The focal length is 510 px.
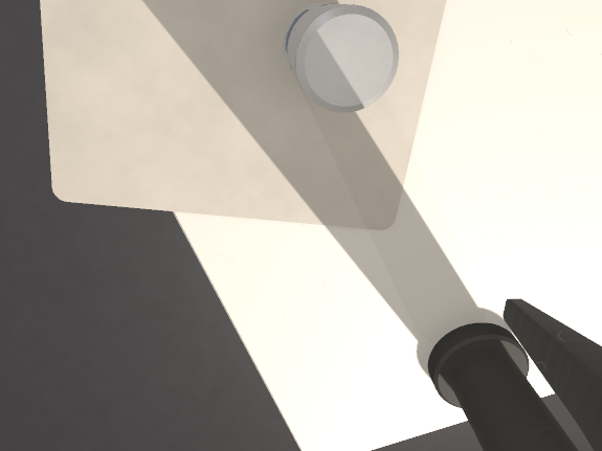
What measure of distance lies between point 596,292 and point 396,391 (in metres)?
0.209

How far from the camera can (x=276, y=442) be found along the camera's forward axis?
158.9cm

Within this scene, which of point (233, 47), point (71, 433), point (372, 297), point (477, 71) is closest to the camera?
point (233, 47)

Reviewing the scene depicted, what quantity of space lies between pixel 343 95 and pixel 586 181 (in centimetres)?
28.6

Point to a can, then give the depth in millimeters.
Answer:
(341, 54), 263 millimeters

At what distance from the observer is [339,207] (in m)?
0.443

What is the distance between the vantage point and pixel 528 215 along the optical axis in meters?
0.463

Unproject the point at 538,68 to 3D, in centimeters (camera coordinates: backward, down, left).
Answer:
(-41.3, -12.1, -18.1)

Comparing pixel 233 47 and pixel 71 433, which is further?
pixel 71 433

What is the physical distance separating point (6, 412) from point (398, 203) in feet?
4.970

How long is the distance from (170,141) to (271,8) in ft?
0.417

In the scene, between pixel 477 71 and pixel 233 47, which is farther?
pixel 477 71

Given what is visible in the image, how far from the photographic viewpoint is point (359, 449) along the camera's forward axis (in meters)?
0.562

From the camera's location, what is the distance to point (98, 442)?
5.036 ft

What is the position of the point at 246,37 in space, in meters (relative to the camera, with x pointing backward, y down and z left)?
(-0.381, -0.140, 0.041)

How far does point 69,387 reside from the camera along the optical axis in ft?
4.736

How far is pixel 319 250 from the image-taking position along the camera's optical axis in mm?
460

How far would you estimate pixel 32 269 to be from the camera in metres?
1.283
